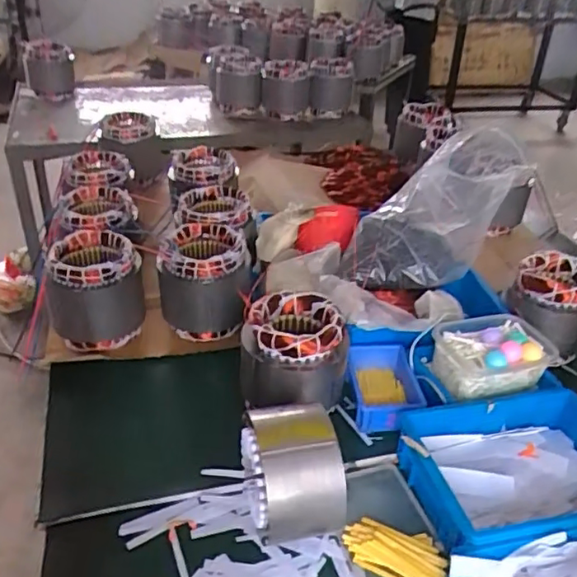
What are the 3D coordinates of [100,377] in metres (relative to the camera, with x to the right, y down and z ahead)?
(-0.303, 0.143, 0.945)

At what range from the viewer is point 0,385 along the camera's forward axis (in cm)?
202.9

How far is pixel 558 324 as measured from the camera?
3.215 ft

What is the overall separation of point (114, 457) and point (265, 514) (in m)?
0.261

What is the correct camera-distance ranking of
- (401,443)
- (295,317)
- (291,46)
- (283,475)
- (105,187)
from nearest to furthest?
(283,475), (401,443), (295,317), (105,187), (291,46)

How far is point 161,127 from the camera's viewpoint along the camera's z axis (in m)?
1.842

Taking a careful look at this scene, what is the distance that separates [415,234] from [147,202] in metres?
0.566

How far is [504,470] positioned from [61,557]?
564 mm

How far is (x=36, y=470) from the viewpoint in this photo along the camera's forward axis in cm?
169.3

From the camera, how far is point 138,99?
6.971 feet

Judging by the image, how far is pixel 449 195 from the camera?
1.097 metres

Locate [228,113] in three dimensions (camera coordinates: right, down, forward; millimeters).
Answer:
(-206, -602, 2011)

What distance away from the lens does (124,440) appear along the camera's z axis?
83.5 cm

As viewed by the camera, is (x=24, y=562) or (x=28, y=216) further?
(x=28, y=216)

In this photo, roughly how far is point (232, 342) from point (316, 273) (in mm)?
190

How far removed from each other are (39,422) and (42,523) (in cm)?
123.9

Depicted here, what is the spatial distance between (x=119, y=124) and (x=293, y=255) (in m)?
0.783

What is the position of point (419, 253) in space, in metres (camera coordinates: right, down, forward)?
(0.232, -0.062, 1.038)

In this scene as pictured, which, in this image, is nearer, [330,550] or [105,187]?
[330,550]

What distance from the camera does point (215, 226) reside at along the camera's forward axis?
1070 millimetres

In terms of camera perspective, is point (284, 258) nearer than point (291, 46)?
Yes

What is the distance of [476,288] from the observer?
1.071m

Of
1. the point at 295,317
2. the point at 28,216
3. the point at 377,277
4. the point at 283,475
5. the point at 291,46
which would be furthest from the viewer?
the point at 291,46
